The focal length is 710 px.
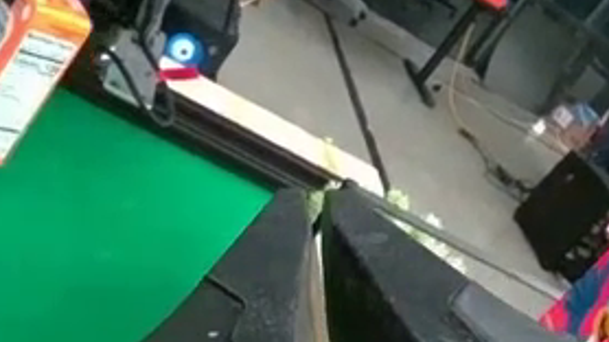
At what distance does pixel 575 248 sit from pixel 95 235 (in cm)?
328.0

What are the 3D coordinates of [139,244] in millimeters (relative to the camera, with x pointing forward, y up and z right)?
(539, -55, -125)

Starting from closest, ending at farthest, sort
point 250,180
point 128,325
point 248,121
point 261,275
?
1. point 261,275
2. point 128,325
3. point 250,180
4. point 248,121

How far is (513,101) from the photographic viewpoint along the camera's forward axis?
15.106ft

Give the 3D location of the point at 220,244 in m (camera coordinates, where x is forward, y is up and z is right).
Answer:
(0.603, -0.060, -0.072)

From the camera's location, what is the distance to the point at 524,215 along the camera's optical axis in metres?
3.697

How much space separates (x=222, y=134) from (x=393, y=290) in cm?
66.3

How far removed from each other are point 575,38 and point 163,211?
4.277 meters

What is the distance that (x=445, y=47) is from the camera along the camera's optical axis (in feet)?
14.452

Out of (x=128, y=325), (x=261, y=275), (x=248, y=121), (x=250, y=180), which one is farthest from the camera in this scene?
(x=248, y=121)

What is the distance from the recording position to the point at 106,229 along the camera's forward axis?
530 millimetres

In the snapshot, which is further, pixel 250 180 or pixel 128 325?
pixel 250 180

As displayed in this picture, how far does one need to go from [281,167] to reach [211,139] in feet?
0.288

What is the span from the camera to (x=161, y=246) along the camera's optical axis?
553 millimetres

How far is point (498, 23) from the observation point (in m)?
4.369

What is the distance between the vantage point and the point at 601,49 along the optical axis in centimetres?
441.4

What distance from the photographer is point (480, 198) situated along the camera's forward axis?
3678mm

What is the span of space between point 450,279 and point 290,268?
0.017m

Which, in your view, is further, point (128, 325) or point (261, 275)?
point (128, 325)

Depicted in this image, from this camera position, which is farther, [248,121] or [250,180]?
[248,121]

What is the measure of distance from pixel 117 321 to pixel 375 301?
419mm

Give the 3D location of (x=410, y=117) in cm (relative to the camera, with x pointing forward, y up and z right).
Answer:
(410.1, 31.2, 59.9)

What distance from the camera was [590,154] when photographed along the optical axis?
3.620 m
